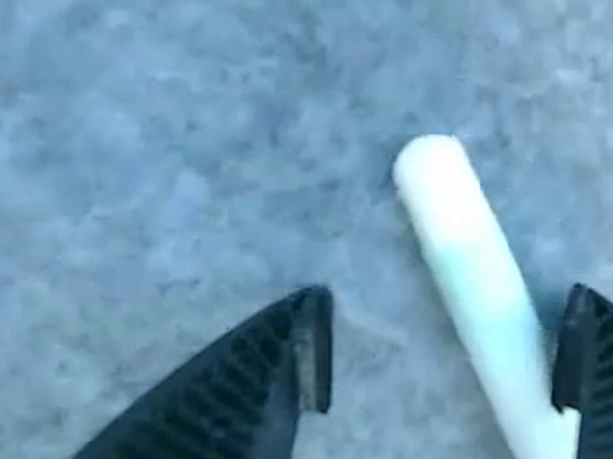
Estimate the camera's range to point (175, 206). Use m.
0.121 metres

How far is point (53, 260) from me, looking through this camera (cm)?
12.5 centimetres

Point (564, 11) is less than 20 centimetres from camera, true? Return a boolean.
true

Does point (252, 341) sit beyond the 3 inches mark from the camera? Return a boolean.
true

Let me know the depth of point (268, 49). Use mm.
115 millimetres

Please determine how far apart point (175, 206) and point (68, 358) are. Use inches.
1.2 inches

